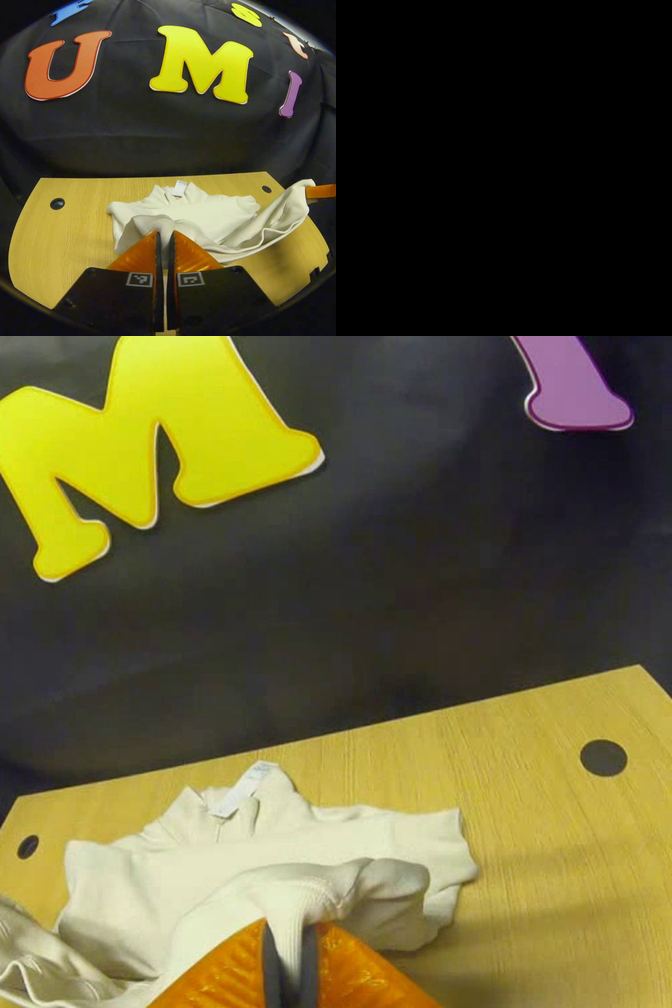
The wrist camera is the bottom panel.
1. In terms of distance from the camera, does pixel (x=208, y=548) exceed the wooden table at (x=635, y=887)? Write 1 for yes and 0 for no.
1
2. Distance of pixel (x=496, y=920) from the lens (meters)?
approximately 0.295 meters
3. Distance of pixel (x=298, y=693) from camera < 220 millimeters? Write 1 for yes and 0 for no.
0
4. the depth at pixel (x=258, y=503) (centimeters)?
approximately 40.4 centimeters
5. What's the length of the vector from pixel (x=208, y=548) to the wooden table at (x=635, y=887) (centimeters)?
approximately 56.7 centimeters
